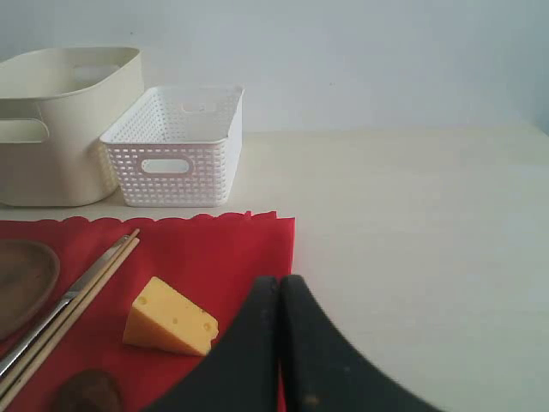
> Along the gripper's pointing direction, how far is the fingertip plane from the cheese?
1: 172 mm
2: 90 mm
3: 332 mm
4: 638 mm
1
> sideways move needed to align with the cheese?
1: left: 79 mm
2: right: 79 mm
1
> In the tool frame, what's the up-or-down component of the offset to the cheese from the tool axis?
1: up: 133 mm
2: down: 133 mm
2
